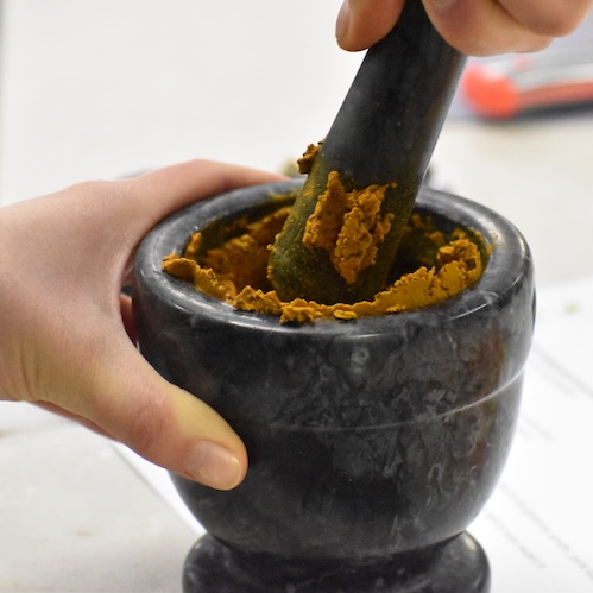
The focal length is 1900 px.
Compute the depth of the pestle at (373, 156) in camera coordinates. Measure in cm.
53.5 cm.
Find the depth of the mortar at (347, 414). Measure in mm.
Its depth is about 501 mm.
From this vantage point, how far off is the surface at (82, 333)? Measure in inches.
Its depth is about 20.4 in.
